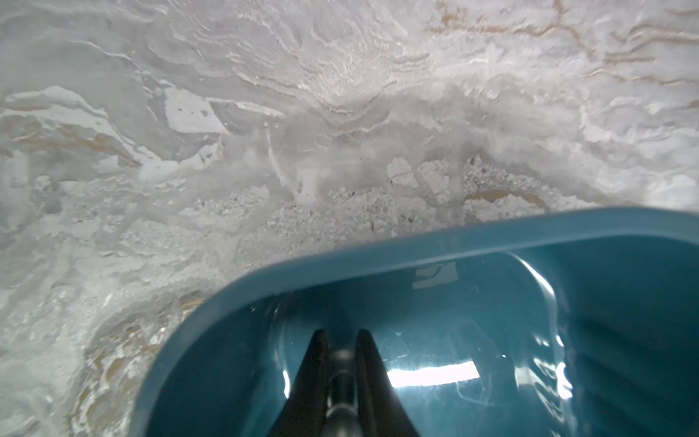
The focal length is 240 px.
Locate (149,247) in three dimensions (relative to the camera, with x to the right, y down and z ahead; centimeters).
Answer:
(-10.0, 1.9, 12.5)

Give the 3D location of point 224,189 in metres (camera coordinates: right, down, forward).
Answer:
(-0.061, -0.008, 0.123)

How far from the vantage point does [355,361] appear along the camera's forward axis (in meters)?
0.086

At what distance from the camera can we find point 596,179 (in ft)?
0.368

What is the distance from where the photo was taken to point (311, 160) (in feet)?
0.394

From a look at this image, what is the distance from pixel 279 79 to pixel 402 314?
0.395ft

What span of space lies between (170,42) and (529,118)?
17.9 cm

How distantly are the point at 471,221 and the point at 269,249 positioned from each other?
0.325 feet

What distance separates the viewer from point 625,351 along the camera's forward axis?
0.088 m

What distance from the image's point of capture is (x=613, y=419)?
97mm

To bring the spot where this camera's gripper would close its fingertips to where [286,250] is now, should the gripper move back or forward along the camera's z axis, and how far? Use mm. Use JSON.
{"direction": "forward", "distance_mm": 26}

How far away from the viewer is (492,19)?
0.114 m

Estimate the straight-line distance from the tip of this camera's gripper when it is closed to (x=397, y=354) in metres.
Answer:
0.033

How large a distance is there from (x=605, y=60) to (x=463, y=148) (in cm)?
7.3

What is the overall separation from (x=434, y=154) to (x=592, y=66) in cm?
8.0

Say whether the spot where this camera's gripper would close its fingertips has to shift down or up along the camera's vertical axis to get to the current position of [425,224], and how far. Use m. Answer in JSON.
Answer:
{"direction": "up", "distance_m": 0.043}

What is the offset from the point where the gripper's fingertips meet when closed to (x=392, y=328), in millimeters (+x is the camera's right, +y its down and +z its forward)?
(22, 2, 18)

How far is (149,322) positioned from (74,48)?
0.139m

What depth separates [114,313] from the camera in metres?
0.127

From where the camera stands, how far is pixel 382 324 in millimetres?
113

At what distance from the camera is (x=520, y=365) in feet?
0.361

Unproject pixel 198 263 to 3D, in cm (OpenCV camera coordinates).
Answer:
(-7.4, 2.7, 12.4)
